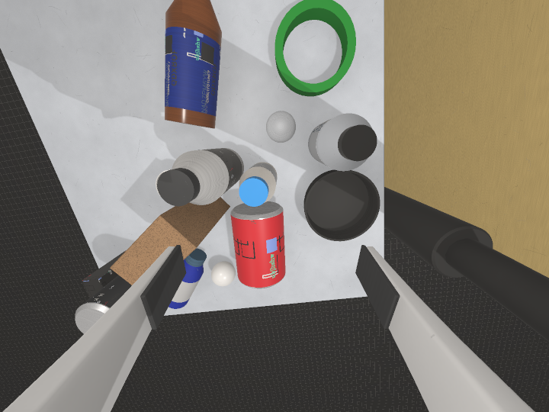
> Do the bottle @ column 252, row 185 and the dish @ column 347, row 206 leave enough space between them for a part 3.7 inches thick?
no
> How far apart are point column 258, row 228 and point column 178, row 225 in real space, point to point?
3.8 inches
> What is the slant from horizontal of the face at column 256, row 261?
1 degree
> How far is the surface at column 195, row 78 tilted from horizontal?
28 degrees
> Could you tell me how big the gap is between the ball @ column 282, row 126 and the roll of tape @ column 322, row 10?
1.1 inches
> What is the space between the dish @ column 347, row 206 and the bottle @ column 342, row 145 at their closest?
0.3 inches
